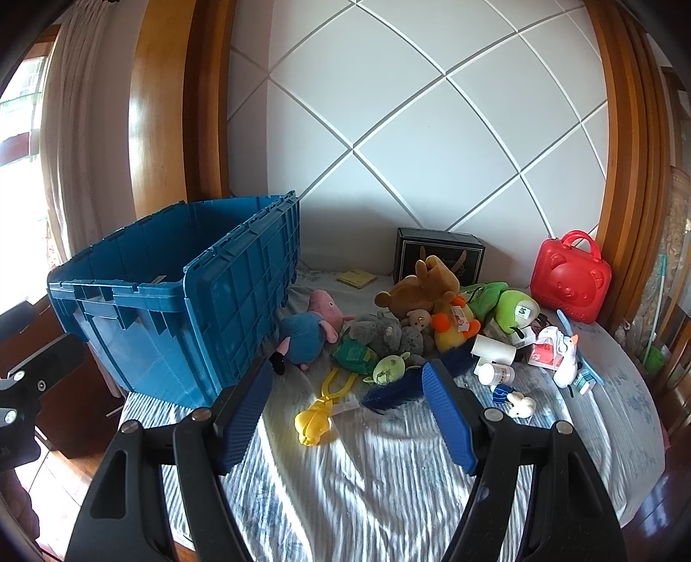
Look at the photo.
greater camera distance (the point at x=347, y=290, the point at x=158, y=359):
point at x=347, y=290
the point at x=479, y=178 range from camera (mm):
767
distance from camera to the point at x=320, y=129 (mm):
754
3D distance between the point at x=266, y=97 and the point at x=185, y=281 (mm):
812
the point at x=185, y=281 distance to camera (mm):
241
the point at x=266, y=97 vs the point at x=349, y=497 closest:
point at x=349, y=497
